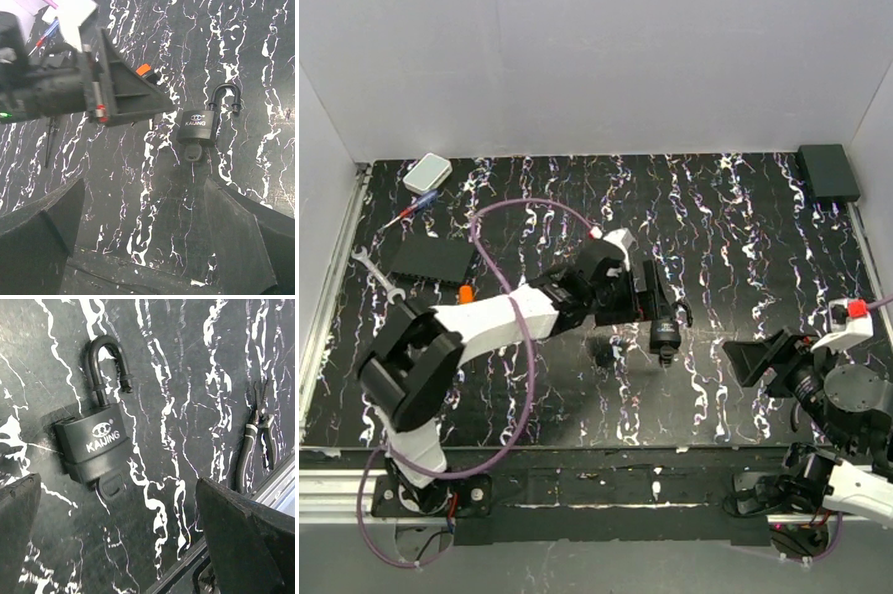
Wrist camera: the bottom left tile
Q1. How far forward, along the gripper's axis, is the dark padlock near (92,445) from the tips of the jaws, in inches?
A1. Approximately 1.9 inches.

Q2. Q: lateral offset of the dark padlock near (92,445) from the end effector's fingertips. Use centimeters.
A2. 1.9 centimeters to the left, approximately.

